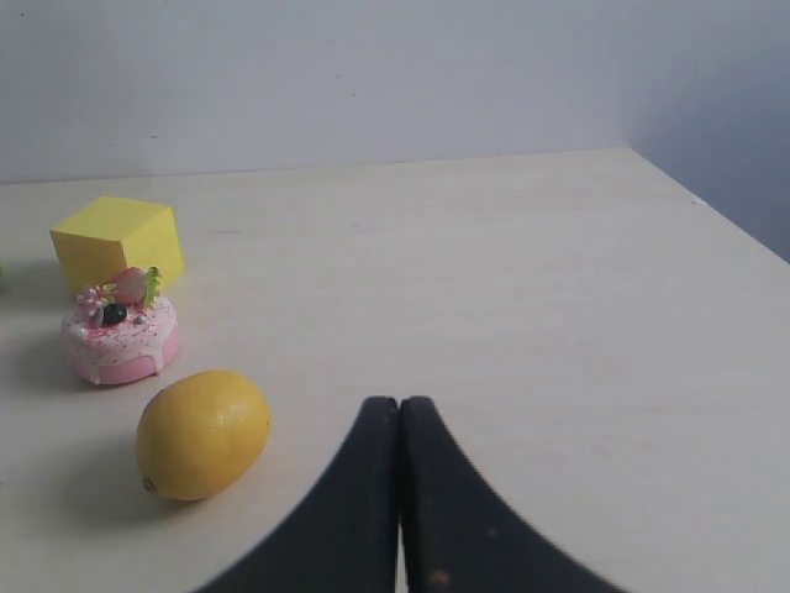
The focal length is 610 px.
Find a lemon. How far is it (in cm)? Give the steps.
Position in the image: (204, 433)
Edges: (184, 379), (221, 490)
Size in pixels = √((221 - 184)² + (490 - 379)²) = 117 px
True size ≈ 5.7 cm
Depth = focal length · true size / size in pixels = 610 · 5.7 / 117 = 29.7 cm
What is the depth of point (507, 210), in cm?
58.4
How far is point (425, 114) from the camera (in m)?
0.67
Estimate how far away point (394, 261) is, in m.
0.51
